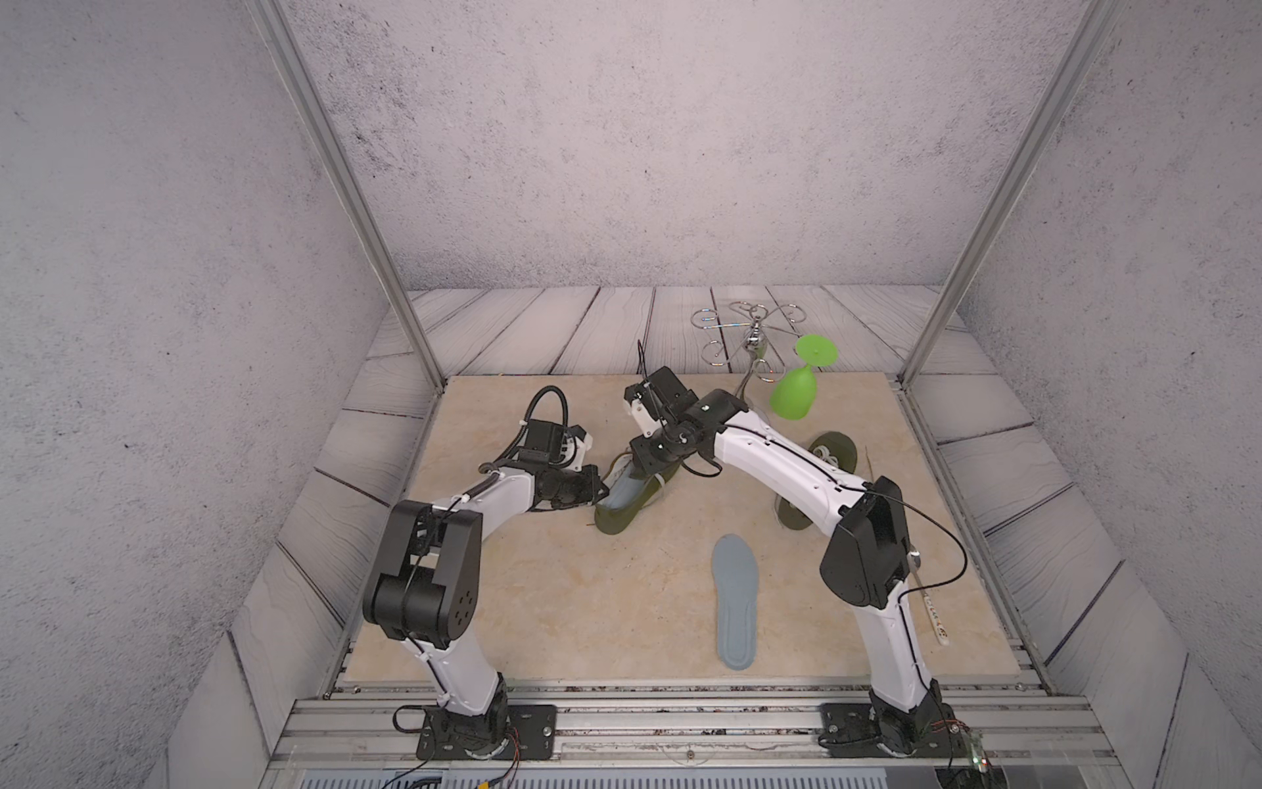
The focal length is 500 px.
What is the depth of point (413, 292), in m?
1.08
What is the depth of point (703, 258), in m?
1.03
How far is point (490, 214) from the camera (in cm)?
95.6
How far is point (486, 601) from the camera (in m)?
0.89
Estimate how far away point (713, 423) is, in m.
0.62
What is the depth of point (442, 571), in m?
0.49
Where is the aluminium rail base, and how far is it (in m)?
(655, 722), 0.763 m
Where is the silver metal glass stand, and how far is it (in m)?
(747, 332), 0.926 m
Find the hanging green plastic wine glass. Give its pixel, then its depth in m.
(793, 392), 0.960 m
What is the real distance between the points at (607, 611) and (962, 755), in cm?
56.9
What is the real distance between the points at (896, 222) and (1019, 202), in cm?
20.2
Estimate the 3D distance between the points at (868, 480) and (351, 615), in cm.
104.1
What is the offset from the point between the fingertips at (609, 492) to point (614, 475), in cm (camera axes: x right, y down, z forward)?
0.7, -3.2, 2.0
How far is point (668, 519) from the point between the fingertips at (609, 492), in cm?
13.3
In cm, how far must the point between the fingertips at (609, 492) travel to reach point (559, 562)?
15.9
